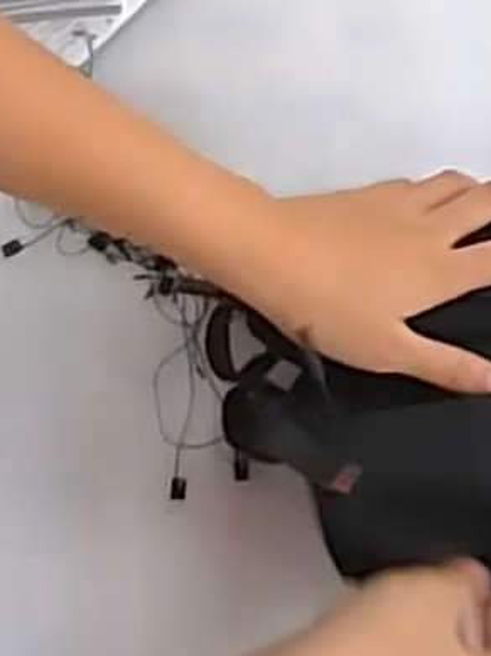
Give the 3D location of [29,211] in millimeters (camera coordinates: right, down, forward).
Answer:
(-113, -61, 599)

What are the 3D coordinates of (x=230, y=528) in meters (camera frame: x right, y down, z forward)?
(-0.008, 0.098, 0.596)

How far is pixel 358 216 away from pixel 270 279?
0.063 metres

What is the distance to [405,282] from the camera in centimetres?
49.7

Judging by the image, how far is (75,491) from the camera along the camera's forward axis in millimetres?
592

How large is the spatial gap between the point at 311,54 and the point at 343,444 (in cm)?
25.8

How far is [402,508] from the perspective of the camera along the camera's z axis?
491 millimetres

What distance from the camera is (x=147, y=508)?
0.594m

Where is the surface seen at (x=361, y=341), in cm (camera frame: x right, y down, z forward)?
(4.8, 0.5, 48.8)

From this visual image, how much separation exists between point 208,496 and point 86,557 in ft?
0.221

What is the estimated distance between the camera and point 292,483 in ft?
1.928

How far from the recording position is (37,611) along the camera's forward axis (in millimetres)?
596

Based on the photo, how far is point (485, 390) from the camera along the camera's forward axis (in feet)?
1.656

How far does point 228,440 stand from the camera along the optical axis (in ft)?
1.924

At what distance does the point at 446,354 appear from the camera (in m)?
0.502

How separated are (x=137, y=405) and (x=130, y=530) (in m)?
0.061

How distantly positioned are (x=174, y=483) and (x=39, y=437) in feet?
0.236
